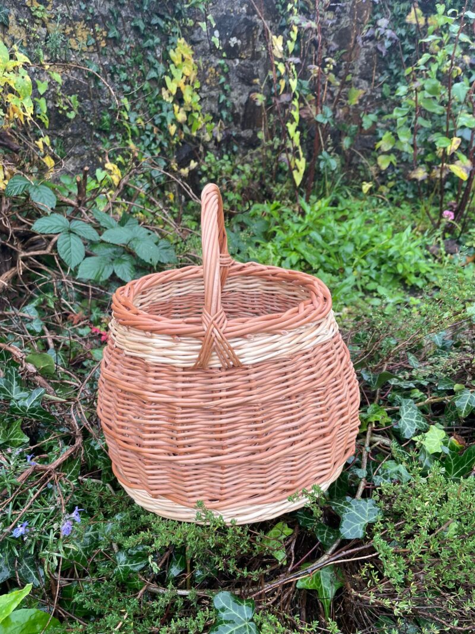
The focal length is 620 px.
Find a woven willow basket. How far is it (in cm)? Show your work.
Position in the image: (227, 385)
Endpoints: (209, 185), (237, 521)
Span in the image = √((237 − 209)² + (521 − 185)²) = 337 px
Physical span ≈ 42.5 cm
Depth = focal length × physical span / span in the image = 620 × 42.5 / 337 = 78.2 cm
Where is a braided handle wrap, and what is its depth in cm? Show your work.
Position in the image: (214, 280)
Endpoints: (211, 182), (223, 366)
Span in the image = √((223 − 211)² + (366 − 182)²) = 184 px
Physical span ≈ 23.1 cm
Depth = focal length × physical span / span in the image = 620 × 23.1 / 184 = 77.8 cm
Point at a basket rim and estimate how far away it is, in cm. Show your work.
Position in the image: (234, 324)
Endpoints: (112, 305), (331, 299)
Span in the image = √((331 − 112)² + (305 − 299)²) = 219 px
Physical span ≈ 28.4 cm
Depth = focal length × physical span / span in the image = 620 × 28.4 / 219 = 80.4 cm
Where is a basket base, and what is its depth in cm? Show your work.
Position in the image: (227, 514)
Endpoints: (139, 504), (328, 488)
Span in the image = √((328 − 139)² + (504 − 488)²) = 190 px
Physical span ≈ 24.0 cm
Depth = focal length × physical span / span in the image = 620 × 24.0 / 190 = 78.3 cm
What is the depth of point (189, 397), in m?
0.76
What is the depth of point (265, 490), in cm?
77.9
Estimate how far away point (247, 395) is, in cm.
76.4
